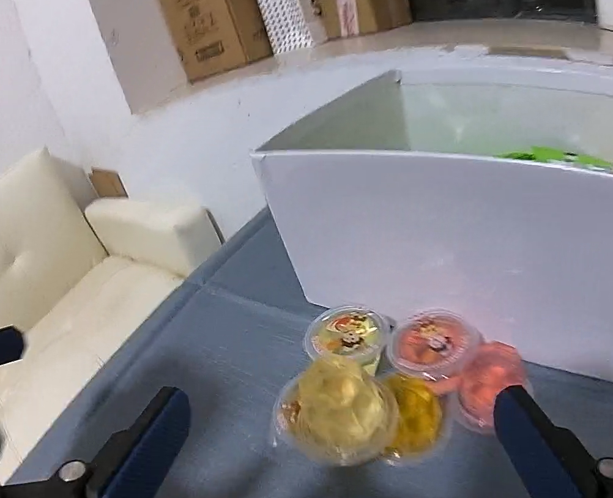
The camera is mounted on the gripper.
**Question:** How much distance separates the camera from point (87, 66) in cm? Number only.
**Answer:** 76.6

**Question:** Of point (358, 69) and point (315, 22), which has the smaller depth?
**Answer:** point (358, 69)

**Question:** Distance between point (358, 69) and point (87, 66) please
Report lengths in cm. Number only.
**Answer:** 75.3

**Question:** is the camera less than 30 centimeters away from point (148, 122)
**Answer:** No

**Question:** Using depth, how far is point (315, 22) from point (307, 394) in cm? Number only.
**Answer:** 78.5

